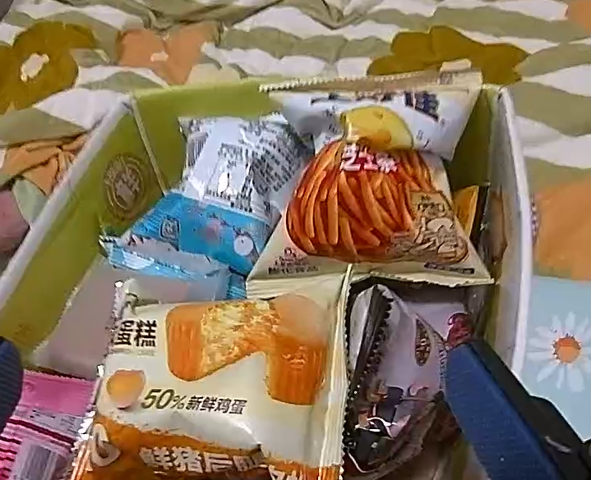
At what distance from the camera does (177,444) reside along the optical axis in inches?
6.29

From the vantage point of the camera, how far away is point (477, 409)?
10.0cm

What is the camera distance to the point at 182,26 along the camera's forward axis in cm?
96.7

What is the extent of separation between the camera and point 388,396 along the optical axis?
176mm

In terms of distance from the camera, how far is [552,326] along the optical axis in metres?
0.30

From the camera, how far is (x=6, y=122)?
752 mm

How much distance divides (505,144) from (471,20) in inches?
26.31

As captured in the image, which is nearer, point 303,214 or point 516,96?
point 303,214

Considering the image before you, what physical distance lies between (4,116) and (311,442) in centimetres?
83.2

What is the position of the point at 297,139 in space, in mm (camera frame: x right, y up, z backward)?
(2, 54, -272)

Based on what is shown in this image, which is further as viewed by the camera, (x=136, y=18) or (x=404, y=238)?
(x=136, y=18)

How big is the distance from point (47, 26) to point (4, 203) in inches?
17.83

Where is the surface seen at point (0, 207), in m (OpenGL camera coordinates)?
(-0.478, 0.047, -0.721)

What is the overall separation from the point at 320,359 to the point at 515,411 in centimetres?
9.0

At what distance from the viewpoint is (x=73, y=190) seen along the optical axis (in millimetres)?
294

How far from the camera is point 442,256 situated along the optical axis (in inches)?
8.55

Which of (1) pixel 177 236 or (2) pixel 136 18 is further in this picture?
(2) pixel 136 18
